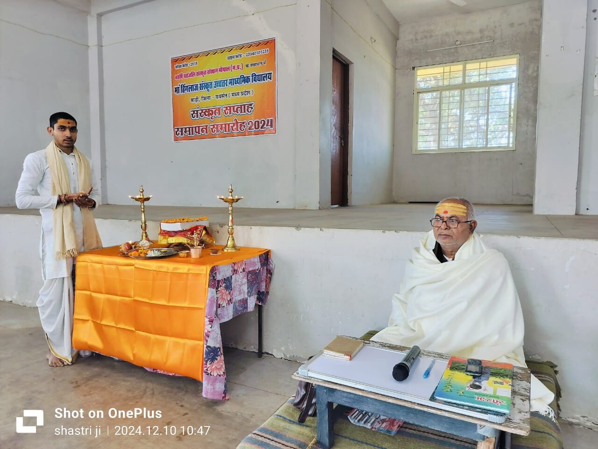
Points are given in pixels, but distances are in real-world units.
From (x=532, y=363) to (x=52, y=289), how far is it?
9.77 ft

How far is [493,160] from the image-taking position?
25.6ft

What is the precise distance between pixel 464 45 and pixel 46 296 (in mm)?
8187

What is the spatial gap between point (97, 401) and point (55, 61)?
612 centimetres

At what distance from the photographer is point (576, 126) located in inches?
141

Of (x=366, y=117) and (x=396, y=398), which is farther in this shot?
(x=366, y=117)

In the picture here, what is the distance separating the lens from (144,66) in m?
6.46

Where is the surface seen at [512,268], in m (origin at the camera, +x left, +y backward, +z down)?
(-1.17, -2.16, 0.24)

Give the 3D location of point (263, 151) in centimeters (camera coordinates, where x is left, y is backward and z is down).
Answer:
(52, -571, -106)

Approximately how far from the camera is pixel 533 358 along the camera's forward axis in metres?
2.14

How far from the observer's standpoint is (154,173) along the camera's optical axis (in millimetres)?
6605

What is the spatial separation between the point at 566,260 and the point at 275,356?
1952 mm

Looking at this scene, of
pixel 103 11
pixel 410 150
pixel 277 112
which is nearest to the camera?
pixel 277 112

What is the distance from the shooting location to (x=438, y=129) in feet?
27.1

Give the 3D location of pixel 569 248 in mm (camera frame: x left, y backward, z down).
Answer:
(-1387, -2029, 123)

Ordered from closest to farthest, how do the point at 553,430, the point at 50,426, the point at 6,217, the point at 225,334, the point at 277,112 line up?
the point at 553,430, the point at 50,426, the point at 225,334, the point at 6,217, the point at 277,112

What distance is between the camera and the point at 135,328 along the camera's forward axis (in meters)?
2.43

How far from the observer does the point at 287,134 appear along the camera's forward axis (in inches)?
216

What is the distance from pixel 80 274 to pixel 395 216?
281cm

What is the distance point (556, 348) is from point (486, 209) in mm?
3901

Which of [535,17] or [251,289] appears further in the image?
[535,17]

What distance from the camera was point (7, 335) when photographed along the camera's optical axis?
334cm

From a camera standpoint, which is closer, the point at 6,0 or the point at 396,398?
the point at 396,398
